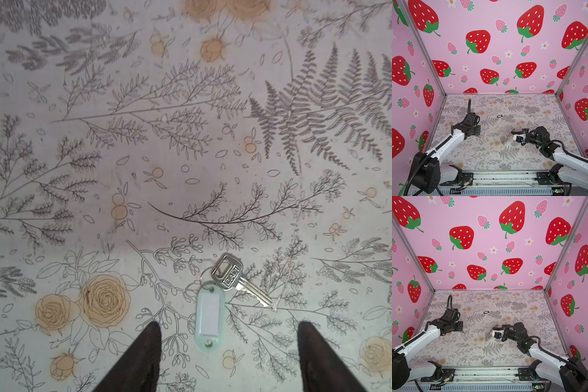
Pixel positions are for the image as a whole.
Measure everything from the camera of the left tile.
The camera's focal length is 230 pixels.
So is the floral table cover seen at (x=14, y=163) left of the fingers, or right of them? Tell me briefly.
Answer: Going by the photo, left.
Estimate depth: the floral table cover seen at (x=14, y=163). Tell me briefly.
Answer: 188 mm, roughly.
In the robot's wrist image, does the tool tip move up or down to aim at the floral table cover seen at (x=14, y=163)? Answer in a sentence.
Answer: I'd say up.
